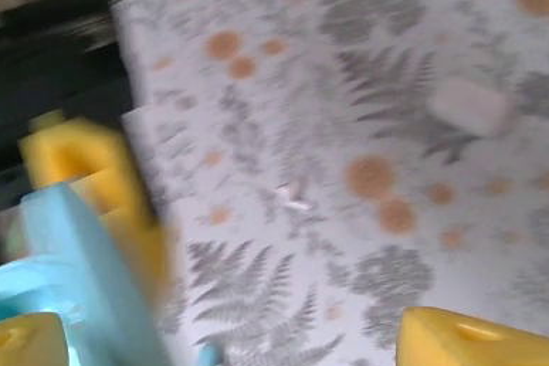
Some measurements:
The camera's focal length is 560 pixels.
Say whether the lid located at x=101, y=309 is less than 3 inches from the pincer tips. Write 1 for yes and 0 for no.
1
